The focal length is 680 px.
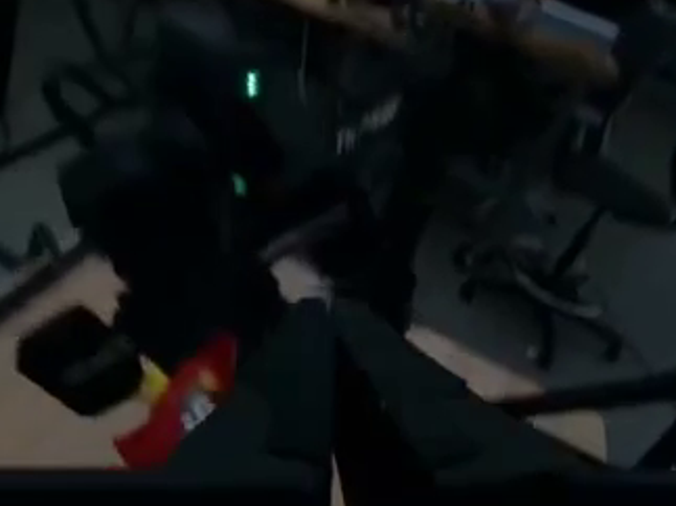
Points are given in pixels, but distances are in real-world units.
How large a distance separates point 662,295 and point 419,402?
373.6 cm

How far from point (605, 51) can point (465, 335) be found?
1.229 meters

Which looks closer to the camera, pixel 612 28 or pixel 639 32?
pixel 612 28

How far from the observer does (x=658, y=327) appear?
318.0 centimetres

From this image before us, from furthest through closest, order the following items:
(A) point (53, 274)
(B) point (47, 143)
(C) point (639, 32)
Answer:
1. (C) point (639, 32)
2. (B) point (47, 143)
3. (A) point (53, 274)

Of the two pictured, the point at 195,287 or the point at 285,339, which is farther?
the point at 195,287

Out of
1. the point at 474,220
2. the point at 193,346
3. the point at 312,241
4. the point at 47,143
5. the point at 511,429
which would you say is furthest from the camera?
the point at 474,220

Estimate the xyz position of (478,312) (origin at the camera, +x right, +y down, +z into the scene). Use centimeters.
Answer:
(55.4, 23.7, 280.5)

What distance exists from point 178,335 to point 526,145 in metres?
3.034

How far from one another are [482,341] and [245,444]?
2668 mm

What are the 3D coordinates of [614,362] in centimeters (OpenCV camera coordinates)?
(109.0, 43.4, 283.2)

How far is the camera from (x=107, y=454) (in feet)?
2.141

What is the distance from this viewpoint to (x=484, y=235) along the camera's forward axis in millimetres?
3149

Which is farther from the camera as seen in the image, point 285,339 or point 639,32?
point 639,32

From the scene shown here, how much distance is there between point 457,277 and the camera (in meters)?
2.977

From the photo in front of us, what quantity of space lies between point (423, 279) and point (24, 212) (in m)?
1.579

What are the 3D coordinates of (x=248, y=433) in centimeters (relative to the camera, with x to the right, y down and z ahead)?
(-0.9, 1.7, 6.4)

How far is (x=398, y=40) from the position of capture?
2.783 metres

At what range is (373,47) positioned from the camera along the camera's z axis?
9.624 feet

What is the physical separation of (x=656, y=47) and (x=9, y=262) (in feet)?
8.931

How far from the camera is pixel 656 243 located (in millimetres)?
3998

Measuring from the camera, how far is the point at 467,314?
2779 mm

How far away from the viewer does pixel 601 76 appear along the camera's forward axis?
268.2 cm
